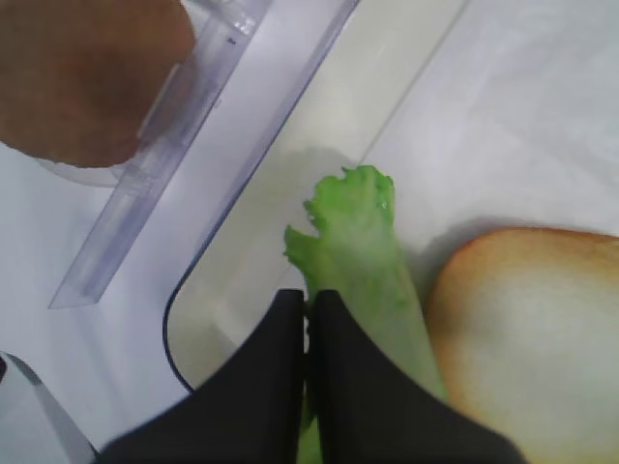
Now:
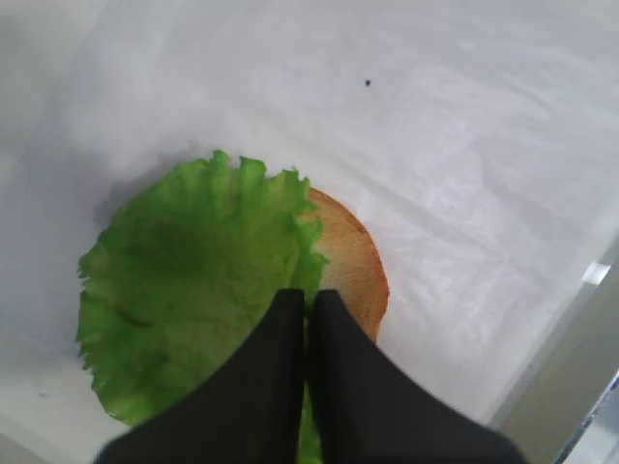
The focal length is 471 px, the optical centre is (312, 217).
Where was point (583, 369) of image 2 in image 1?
out of view
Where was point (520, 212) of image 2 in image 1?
out of view
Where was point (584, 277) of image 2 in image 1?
out of view
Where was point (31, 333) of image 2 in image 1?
hidden
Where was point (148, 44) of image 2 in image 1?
[467, 94]
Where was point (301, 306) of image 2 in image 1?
on the gripper
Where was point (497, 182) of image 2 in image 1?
out of view
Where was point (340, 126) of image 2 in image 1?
out of view
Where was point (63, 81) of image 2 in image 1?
[383, 127]
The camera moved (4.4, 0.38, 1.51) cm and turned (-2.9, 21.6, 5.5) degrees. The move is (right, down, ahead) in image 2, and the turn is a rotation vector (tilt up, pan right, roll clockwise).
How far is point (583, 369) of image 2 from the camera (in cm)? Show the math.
In image 1: out of view, so can't triangulate
Depth by eye ≈ 17.8 cm
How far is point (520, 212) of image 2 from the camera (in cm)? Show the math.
In image 1: out of view, so can't triangulate
Depth by eye ≈ 17.7 cm
